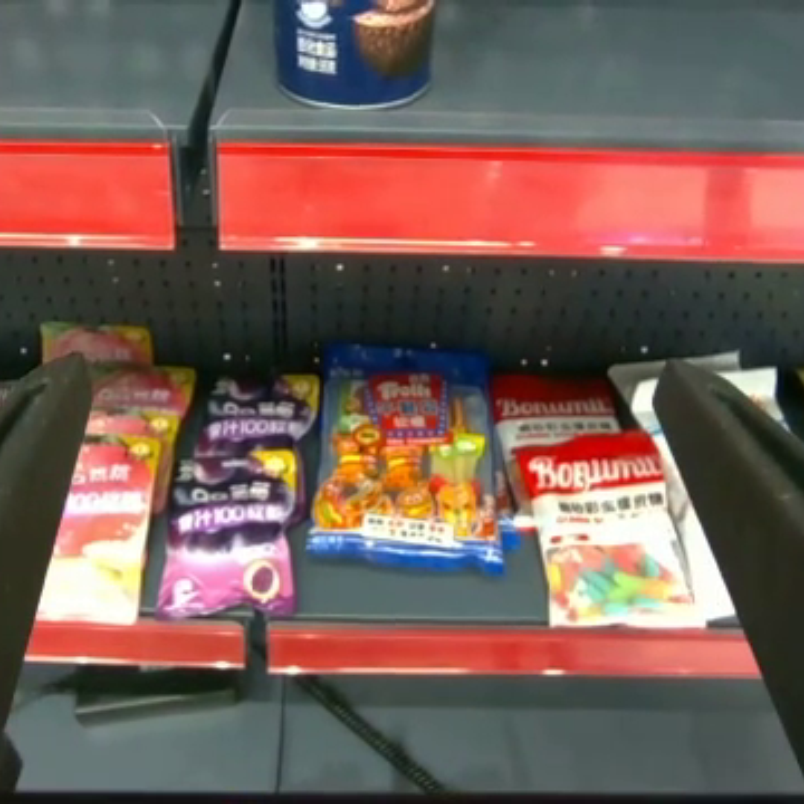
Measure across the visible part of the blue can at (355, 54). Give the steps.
Physical span ≈ 5.9 cm
Edge pixels: (278, 54), (429, 54)
Span in pixels = 429 - 278 = 151 px
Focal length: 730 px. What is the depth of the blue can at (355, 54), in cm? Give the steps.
Distance = focal length × physical span / span in pixels = 730 × 5.9 / 151 = 28.5 cm
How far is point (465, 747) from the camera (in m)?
0.837
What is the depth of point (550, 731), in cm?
85.3
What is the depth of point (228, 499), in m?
0.607
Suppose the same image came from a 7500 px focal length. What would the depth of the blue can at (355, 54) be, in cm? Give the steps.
Distance = focal length × physical span / span in pixels = 7500 × 5.9 / 151 = 293.0 cm
